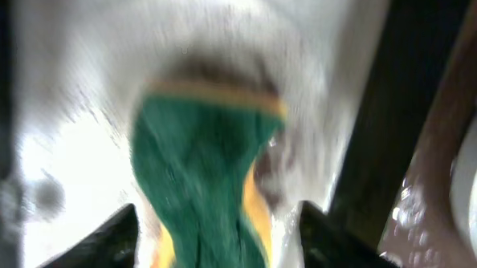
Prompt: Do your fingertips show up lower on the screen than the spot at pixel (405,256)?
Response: No.

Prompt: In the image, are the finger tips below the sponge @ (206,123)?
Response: Yes.

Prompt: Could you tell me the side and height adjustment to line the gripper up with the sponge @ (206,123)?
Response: Roughly 0.005 m to the left and 0.024 m up.

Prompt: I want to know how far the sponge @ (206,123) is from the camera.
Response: Roughly 0.110 m.

